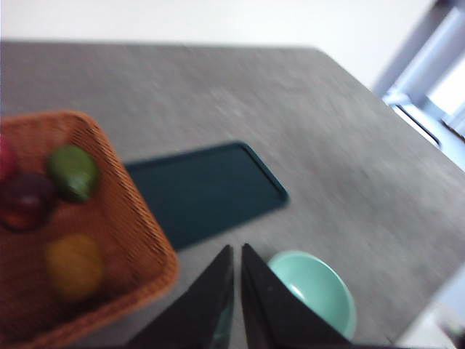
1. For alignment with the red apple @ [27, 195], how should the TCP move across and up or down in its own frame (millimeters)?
222 millimeters to the left, 72 millimeters down.
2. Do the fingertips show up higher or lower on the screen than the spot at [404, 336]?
Higher.
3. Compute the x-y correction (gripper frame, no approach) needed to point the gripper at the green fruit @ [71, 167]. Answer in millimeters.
199 millimeters to the left, 59 millimeters down.
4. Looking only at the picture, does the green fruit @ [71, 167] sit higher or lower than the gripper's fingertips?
Higher.
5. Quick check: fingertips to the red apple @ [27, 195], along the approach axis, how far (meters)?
0.21 meters.
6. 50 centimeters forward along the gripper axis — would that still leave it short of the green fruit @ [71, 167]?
No.
